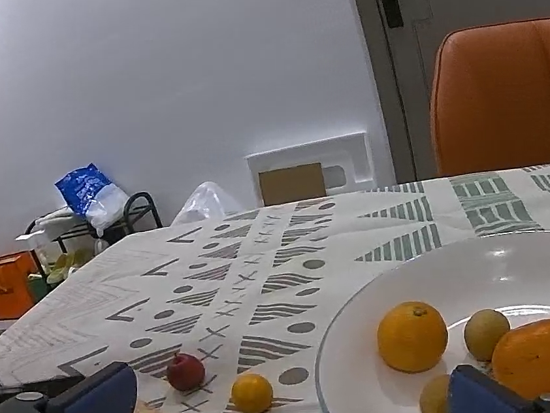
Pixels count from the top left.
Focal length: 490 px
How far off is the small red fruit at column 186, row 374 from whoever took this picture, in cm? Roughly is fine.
31 centimeters

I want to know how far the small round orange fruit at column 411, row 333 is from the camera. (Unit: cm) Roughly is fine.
25 centimeters

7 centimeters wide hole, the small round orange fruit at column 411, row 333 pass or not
yes

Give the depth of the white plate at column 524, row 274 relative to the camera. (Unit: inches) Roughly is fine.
11 inches

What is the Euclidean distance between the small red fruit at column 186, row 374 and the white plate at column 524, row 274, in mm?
228 millimeters

